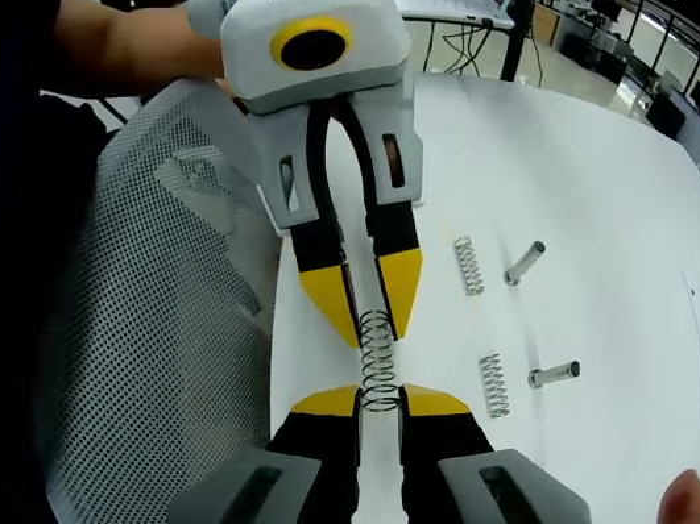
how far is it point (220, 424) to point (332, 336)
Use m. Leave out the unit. 0.122
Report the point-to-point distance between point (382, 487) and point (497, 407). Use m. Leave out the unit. 0.108
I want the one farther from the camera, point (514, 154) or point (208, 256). point (514, 154)
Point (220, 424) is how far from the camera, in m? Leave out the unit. 0.180
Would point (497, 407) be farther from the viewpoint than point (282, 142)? Yep
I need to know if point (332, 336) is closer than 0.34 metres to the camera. Yep
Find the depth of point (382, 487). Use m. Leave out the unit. 0.155
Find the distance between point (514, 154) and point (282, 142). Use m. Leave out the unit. 0.324
